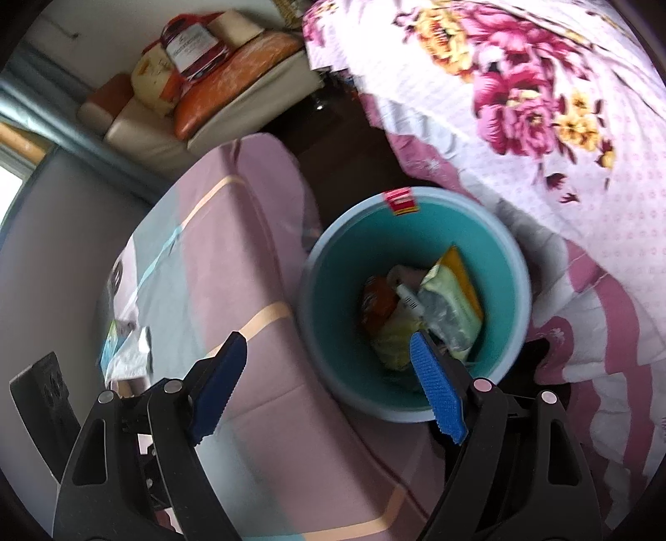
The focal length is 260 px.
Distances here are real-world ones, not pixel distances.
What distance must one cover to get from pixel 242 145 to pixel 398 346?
1.384 ft

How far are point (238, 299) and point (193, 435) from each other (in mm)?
189

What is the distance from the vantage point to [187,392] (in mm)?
66

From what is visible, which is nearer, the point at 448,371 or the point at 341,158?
the point at 448,371

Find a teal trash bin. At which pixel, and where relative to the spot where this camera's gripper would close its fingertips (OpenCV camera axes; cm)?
(416,232), offset (11.2, -8.3, 18.8)

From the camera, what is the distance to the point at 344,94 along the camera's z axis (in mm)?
1061

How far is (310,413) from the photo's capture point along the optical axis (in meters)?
0.176

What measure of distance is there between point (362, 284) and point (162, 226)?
1.138 ft

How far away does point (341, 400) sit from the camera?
0.218 metres

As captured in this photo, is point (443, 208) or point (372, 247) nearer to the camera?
point (443, 208)

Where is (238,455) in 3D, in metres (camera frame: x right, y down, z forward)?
(-0.087, 0.180, 0.187)

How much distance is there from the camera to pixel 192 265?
0.289 m

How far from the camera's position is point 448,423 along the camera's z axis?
66mm

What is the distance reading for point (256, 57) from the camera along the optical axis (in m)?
0.742

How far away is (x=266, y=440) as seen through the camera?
181 millimetres

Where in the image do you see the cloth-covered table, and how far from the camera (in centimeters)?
[249,258], 25.0 centimeters

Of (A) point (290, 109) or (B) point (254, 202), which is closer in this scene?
(B) point (254, 202)

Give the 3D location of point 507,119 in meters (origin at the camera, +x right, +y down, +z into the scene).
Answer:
(0.174, -0.145, 0.172)

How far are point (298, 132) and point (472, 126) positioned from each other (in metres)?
1.026
